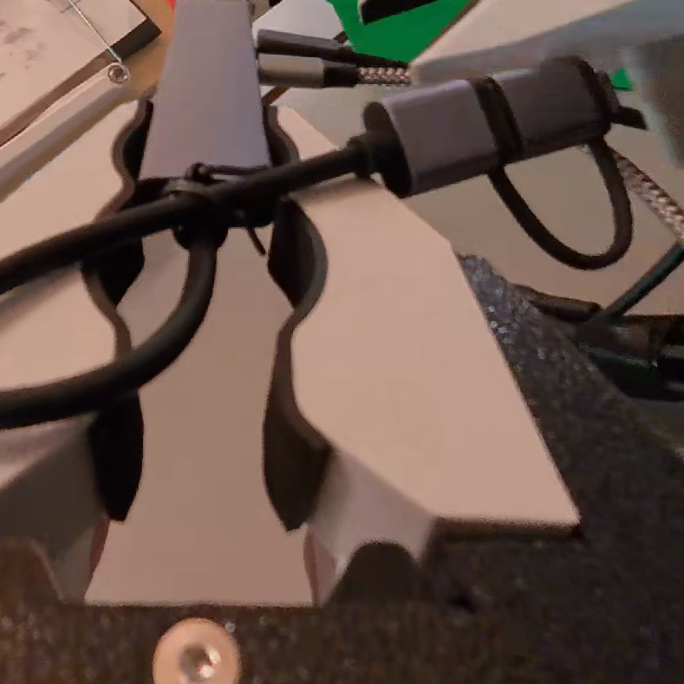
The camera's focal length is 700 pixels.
(1) Give the depth of the surface at <683, 623> relative to the camera. A rough figure will do. Spell it out.
Solution: Three inches.
(2) From the camera's viewpoint, is the surface at <205, 564> closer in than the surface at <652, 535>?
Solution: Nope.
(3) depth of the surface at <63, 74> relative to the surface at <163, 155>, how much more
A rough figure will do. Spell it out.
Solution: Ten inches.
(4) Find the depth of the surface at <296, 643>. A rough figure will do. Spell it out.
Solution: Two inches.
(5) Give the 3D distance separating the surface at <296, 643> and the surface at <63, 74>. A rough figure will do. Spell it out.
Solution: Fifteen inches.
(6) What's the camera's distance to the surface at <217, 658>? A rough figure will do. Spell it out.
Solution: Two inches.
(7) Distance between the surface at <205, 564> and the surface at <217, 658> please
A rough figure will do. Spell it out.
Solution: Eight inches.
